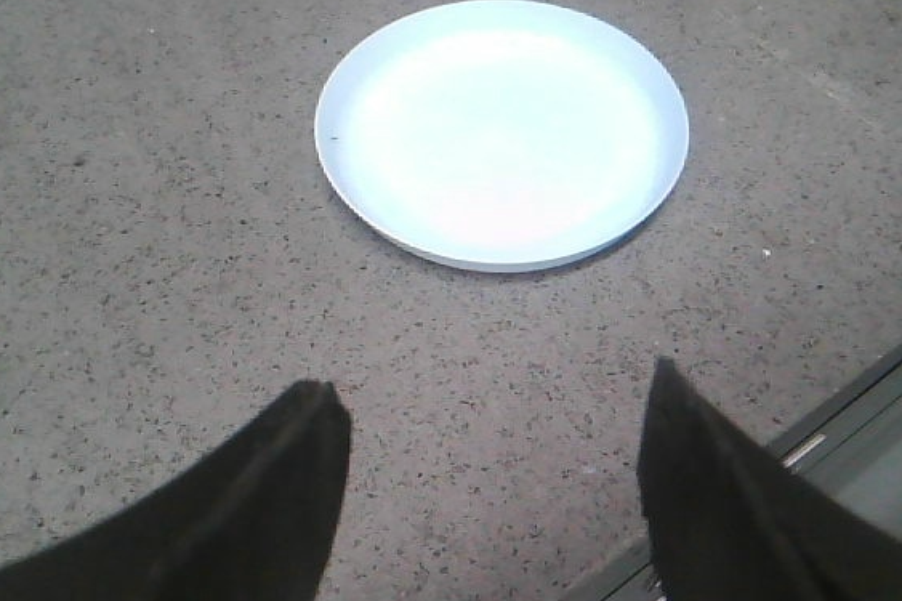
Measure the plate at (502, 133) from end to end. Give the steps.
Real size ≈ 18.2 cm
Edge pixels: (316, 136), (688, 136)
Apparent size = 688 − 316 = 372 px
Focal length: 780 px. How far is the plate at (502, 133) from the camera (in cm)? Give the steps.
Depth = focal length × real size / apparent size = 780 × 18.2 / 372 = 38.2 cm
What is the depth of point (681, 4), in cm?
47.8
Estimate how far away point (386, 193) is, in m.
0.38
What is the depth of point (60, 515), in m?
0.29
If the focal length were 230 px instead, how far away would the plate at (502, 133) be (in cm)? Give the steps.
Depth = focal length × real size / apparent size = 230 × 18.2 / 372 = 11.3 cm
